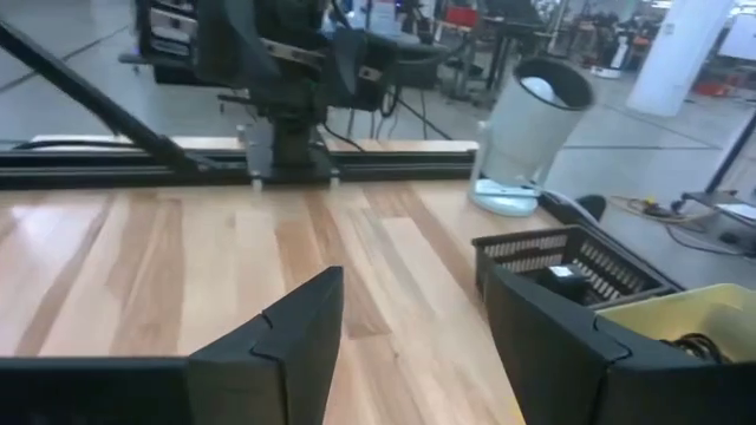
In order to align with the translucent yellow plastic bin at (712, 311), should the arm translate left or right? right
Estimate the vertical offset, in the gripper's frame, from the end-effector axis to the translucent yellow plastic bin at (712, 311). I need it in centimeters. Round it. 15 centimeters down
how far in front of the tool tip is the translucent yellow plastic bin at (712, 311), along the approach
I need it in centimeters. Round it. 21 centimeters
